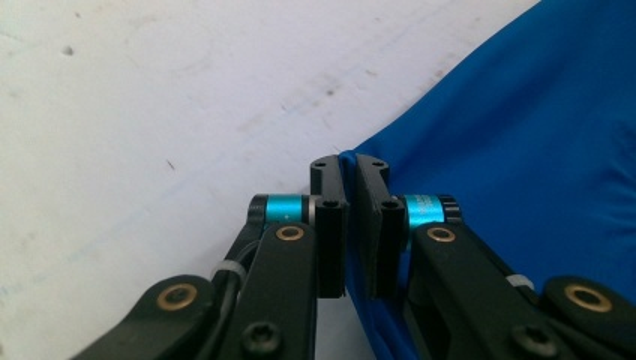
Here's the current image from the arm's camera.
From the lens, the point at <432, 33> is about 23 cm away.
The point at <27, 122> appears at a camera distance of 16 cm.
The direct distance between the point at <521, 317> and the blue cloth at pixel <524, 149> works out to 15 cm.
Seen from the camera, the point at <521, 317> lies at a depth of 5 cm.
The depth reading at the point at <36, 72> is 17 cm.
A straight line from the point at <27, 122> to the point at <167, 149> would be 7 cm long.
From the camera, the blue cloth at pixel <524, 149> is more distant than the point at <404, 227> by 9 cm.
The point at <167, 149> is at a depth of 16 cm.
